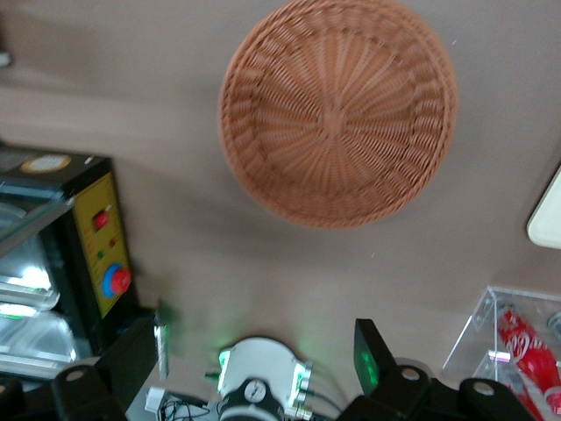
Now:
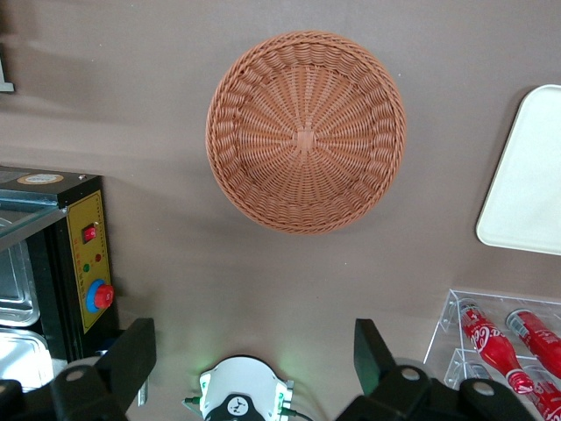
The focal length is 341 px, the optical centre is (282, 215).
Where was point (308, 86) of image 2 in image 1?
[340, 58]
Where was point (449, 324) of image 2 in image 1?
[482, 323]
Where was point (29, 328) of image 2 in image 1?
[50, 310]
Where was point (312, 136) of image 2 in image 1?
[342, 118]
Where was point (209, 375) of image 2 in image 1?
[228, 353]
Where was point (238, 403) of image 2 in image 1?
[255, 389]
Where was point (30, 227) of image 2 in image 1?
[33, 226]
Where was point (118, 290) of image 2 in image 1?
[136, 270]
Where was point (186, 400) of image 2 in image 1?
[206, 375]
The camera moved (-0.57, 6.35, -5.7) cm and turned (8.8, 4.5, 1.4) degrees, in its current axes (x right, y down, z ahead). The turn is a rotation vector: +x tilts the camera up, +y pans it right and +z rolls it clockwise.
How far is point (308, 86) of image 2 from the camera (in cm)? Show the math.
Same point in image 1: (340, 58)
Lens distortion: small
With the camera's turn undone = (340, 58) rotated by (-8.8, -4.5, -1.4) degrees = (307, 118)
Shift in y = 118 − 86 = 32 px
Pixels from centre = 118 − 215 = -97 px
Depth = (focal length × move down − pixels from centre × move ahead) ÷ shift = (341 × 6.35 − (-97) × (-5.7)) ÷ 32 = (2165.35 − 552.9) ÷ 32 = 1612.45 ÷ 32 = 50.4 cm
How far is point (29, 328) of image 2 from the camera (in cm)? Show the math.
Same point in image 1: (50, 310)
Lens distortion: small
With the camera's turn undone = (50, 310) rotated by (-8.8, -4.5, -1.4) degrees = (-4, 384)
Shift in y = 384 − 328 = 56 px
Pixels from centre = 384 − 215 = 169 px
Depth = (focal length × move down − pixels from centre × move ahead) ÷ shift = (341 × 6.35 − 169 × (-5.7)) ÷ 56 = (2165.35 − (-963.3)) ÷ 56 = 3128.65 ÷ 56 = 55.9 cm
